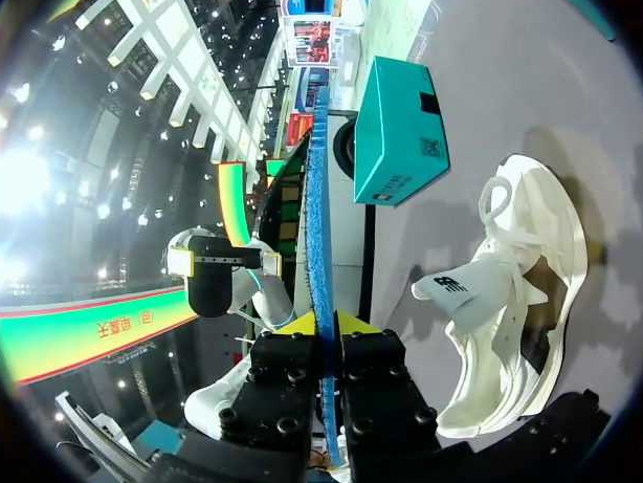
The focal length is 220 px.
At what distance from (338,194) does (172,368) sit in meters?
6.637

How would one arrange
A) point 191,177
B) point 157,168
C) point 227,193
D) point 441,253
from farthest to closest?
point 227,193
point 191,177
point 157,168
point 441,253

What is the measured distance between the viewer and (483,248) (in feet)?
0.514

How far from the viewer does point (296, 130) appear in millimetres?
6303

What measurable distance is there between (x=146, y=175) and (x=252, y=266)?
19.180 ft

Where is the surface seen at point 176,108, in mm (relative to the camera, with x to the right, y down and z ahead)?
(-3936, -3505, 4219)

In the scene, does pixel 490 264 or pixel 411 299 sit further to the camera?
pixel 411 299

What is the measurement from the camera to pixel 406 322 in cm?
54.4

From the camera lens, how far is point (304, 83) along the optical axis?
604.7 centimetres

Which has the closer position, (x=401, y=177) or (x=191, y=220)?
(x=401, y=177)

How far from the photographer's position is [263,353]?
0.072 meters

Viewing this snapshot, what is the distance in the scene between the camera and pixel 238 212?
245.09 inches

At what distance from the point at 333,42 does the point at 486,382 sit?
6.883 metres

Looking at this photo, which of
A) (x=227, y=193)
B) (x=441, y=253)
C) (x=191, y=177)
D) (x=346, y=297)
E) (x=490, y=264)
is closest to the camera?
(x=490, y=264)

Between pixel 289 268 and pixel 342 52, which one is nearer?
pixel 289 268

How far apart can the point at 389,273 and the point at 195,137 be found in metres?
6.863

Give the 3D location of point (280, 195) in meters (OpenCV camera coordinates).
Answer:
(-0.516, -0.571, 2.692)

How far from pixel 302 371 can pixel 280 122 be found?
7.733m

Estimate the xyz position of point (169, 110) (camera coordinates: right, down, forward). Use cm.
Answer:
(-410.1, -341.7, 410.5)

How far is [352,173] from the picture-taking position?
8.742 ft

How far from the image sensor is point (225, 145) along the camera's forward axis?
632.3 cm

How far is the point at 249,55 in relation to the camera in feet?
19.217

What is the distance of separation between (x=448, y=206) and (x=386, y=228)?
1.408ft
